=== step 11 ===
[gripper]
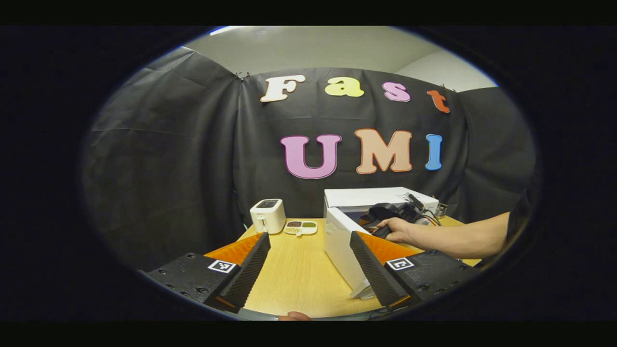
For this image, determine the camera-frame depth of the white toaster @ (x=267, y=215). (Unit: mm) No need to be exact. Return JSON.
{"answer_mm": 618}
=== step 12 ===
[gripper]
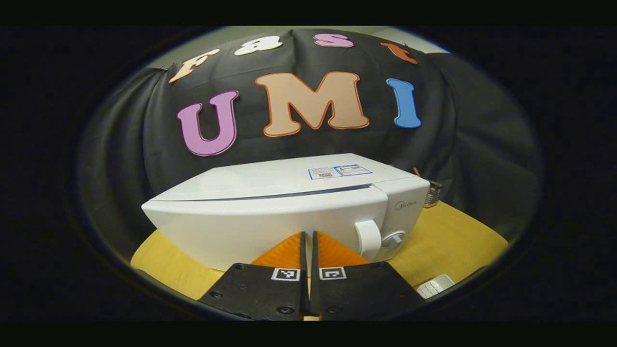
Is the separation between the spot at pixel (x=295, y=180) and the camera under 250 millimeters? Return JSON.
{"answer": true}
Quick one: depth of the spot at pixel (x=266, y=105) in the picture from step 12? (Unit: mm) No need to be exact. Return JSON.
{"answer_mm": 435}
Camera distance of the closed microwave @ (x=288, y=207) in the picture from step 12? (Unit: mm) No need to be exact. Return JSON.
{"answer_mm": 132}
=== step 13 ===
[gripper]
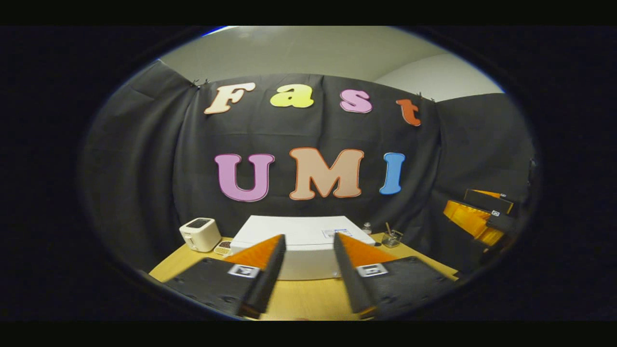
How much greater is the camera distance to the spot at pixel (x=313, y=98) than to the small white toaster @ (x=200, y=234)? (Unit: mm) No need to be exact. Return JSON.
{"answer_mm": 191}
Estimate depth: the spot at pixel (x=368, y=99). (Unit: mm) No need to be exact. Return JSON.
{"answer_mm": 639}
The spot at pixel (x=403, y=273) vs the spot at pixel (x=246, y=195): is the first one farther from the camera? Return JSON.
{"answer": false}
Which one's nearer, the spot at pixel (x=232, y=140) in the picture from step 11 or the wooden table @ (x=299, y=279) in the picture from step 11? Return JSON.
{"answer": "wooden table @ (x=299, y=279) in the picture from step 11"}
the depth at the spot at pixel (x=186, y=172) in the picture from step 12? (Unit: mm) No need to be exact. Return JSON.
{"answer_mm": 495}
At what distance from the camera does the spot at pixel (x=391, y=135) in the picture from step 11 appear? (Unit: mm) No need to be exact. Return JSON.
{"answer_mm": 720}
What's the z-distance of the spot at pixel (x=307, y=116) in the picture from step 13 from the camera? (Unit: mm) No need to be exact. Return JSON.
{"answer_mm": 625}
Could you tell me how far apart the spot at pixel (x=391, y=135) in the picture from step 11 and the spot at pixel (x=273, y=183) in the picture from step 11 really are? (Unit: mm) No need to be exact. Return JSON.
{"answer_mm": 710}
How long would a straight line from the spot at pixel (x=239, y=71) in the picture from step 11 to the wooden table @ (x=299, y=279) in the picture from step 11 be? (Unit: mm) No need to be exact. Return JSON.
{"answer_mm": 1287}
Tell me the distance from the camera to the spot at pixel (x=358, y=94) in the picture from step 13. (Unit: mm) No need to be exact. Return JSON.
{"answer_mm": 634}
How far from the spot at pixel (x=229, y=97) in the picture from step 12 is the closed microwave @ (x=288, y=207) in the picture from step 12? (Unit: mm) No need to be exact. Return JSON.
{"answer_mm": 511}
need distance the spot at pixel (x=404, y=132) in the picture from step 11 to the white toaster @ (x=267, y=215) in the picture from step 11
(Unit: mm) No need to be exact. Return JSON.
{"answer_mm": 852}
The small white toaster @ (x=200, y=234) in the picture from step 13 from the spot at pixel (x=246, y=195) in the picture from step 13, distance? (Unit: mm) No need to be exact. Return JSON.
{"answer_mm": 284}
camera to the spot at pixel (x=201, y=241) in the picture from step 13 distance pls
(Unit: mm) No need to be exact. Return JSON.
{"answer_mm": 423}
